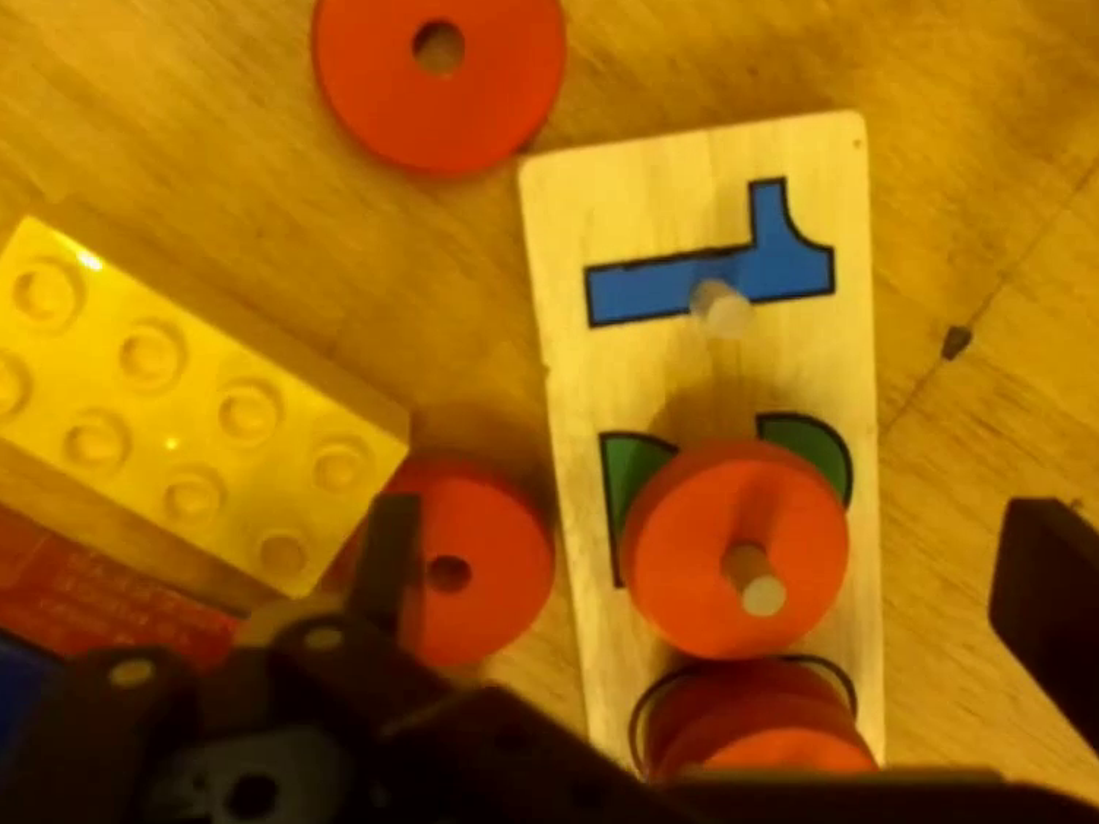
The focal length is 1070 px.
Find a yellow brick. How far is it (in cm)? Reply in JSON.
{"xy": [161, 398], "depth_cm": 15.3}
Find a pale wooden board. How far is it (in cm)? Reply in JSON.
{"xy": [629, 200], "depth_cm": 15.7}
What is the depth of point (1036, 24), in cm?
16.7
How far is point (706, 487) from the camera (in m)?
0.160
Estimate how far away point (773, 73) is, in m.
0.165
